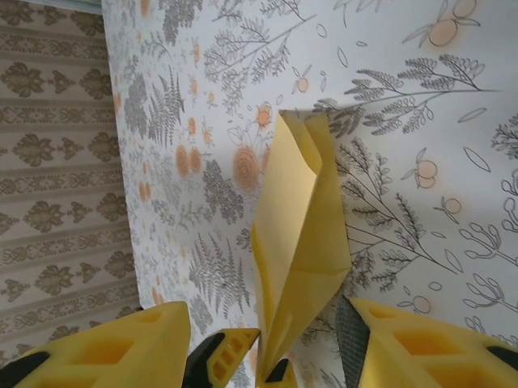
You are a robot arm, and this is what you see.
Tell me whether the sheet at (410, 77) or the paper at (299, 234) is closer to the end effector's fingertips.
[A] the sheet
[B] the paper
[B] the paper
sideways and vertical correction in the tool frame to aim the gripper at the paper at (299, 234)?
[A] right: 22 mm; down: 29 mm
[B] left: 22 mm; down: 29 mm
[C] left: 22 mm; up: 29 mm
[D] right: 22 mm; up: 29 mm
[A] right: 22 mm; down: 29 mm
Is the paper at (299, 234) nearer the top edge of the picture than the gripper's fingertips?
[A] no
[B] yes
[B] yes
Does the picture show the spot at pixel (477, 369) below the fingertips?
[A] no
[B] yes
[B] yes
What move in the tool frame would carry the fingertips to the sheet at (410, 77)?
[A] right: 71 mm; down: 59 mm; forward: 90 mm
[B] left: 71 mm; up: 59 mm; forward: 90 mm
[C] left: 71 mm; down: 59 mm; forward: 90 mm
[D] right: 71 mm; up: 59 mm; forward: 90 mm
[D] right: 71 mm; up: 59 mm; forward: 90 mm
